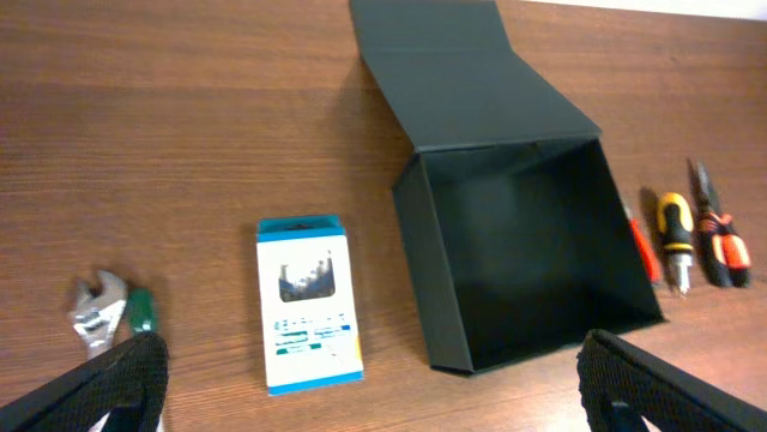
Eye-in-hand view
To get my fingers lined up with the box seen at (529,276), which way and how far do I move sideways? In metres, please. Answer: right by 0.15m
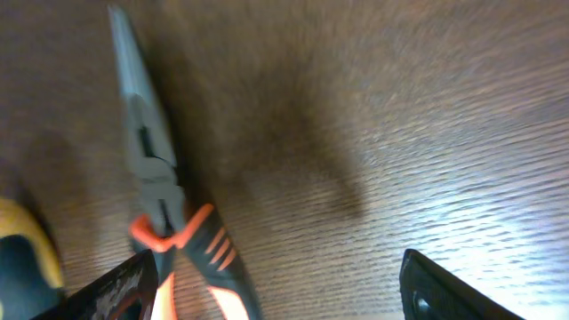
To get my fingers lined up with the pliers seen at (163,234), which way and how far do I move sideways? In metres, please. Answer: left by 0.04m
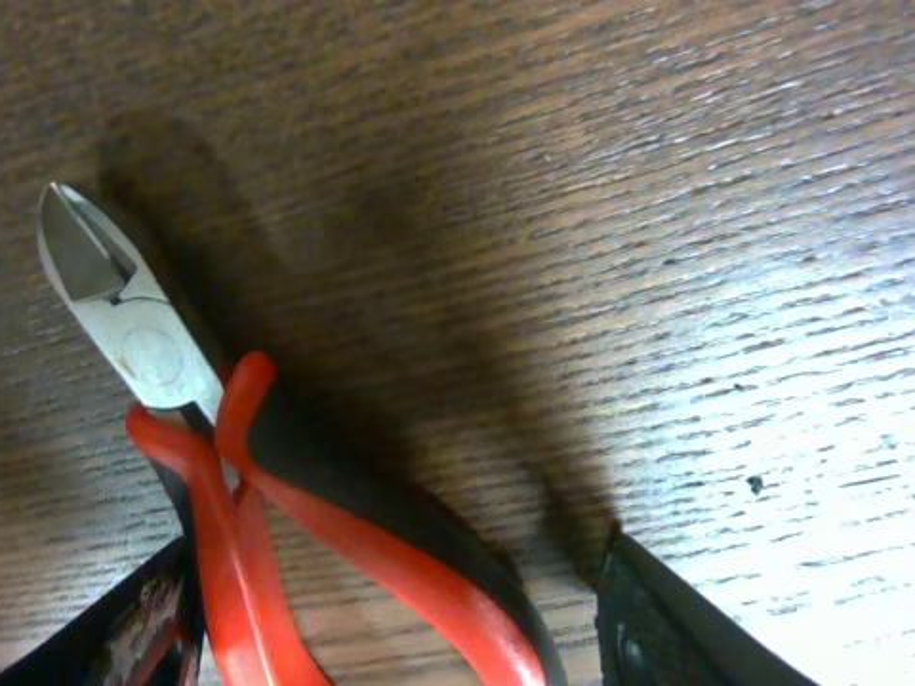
To get my fingers lined up with the pliers seen at (269,456), which way and how far do I move sideways? In metres, please. Answer: left by 0.02m
